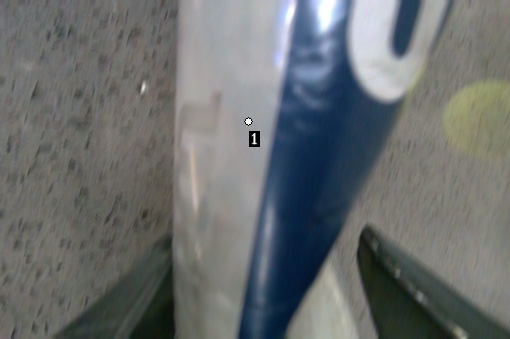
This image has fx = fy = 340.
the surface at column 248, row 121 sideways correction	6 mm left
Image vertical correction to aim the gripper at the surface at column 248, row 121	Up
